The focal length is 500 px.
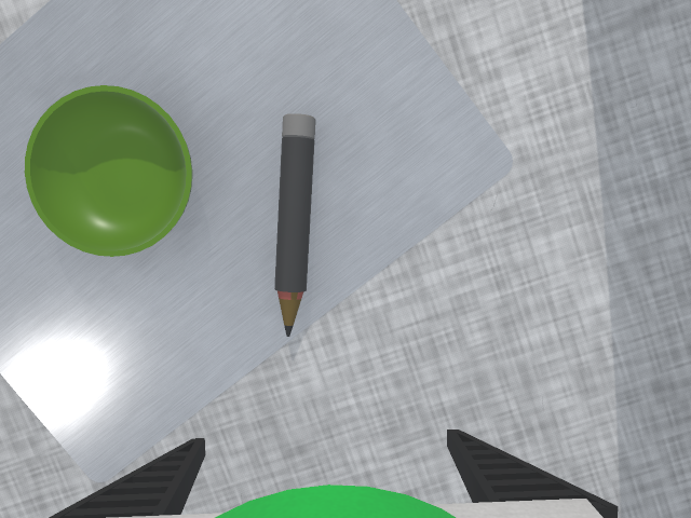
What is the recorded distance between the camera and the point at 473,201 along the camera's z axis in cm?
28.4

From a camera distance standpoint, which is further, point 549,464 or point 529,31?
point 549,464

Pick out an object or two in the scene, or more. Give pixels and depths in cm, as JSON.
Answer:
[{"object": "marker", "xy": [294, 214], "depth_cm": 26.9}, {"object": "bowl", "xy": [108, 171], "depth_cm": 28.3}]

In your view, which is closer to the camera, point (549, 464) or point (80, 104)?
point (80, 104)

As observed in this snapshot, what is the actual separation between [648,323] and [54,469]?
36.7cm

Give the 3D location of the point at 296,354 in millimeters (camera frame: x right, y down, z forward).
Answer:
(-29, 57, 295)

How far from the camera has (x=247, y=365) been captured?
296 mm

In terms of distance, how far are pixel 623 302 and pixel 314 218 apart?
185 millimetres

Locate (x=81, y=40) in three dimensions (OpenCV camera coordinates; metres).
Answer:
(-0.149, -0.123, 0.281)

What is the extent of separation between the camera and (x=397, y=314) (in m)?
0.29

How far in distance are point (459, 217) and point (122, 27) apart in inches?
8.60

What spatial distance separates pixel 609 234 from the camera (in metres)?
0.28

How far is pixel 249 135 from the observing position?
11.15 inches

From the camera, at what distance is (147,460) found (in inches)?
11.96

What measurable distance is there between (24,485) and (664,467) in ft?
1.28

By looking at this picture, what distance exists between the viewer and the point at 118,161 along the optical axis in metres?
0.28

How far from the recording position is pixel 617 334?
28.9cm
